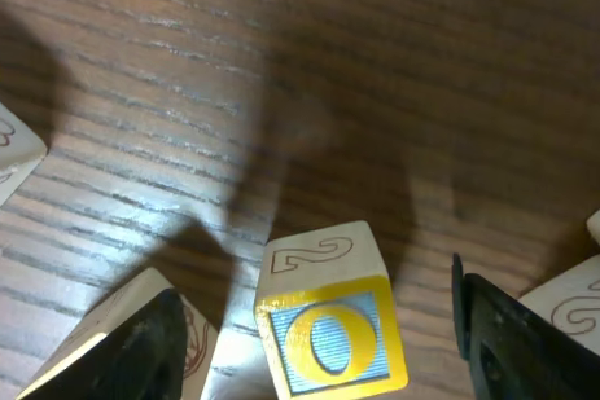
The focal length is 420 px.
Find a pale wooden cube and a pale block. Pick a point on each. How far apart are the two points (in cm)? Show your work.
Pale wooden cube: at (324, 307), depth ≈ 8.9 cm
Pale block: at (598, 302), depth ≈ 10.6 cm
Difference in the image plane ≈ 7.0 cm
Depth difference = 10.6 − 8.9 = 1.7 cm
Straight-line distance = √(difference in the image plane² + depth difference²) = √(7.0² + 1.7²) = 7.2 cm
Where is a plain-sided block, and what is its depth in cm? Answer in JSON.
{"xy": [131, 297], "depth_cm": 10.8}
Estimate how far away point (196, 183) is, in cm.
11.4
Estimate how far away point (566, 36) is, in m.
0.107
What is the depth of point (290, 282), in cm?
9.2
